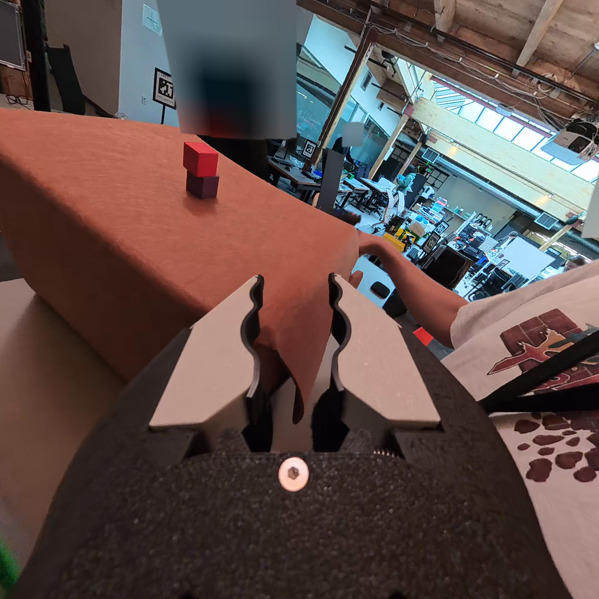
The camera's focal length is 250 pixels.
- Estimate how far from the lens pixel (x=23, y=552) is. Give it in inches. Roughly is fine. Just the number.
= 9
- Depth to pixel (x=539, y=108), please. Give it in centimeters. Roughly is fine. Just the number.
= 372
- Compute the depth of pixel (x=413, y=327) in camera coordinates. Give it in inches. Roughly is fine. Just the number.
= 107
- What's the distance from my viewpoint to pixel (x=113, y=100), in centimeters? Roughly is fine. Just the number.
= 392
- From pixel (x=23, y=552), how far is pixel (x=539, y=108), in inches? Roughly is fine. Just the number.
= 236
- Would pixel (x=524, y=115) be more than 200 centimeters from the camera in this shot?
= yes
